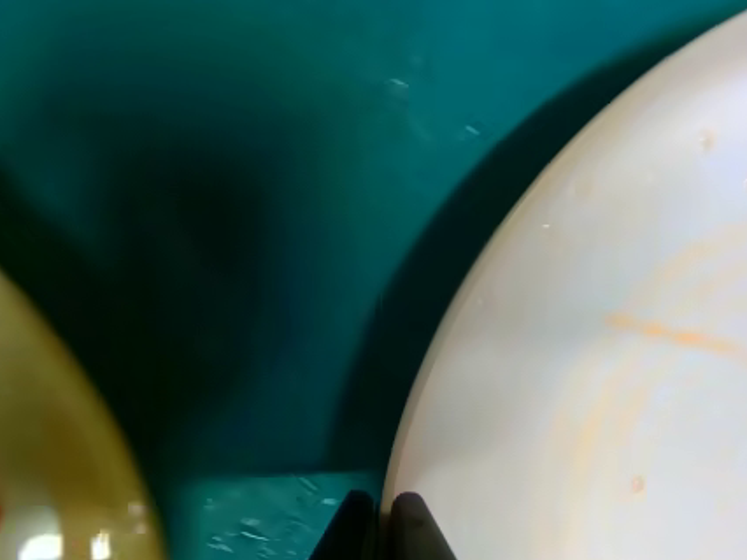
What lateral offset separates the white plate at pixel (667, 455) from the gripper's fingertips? 63 mm to the right.
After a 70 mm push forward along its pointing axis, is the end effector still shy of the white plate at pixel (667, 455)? No.
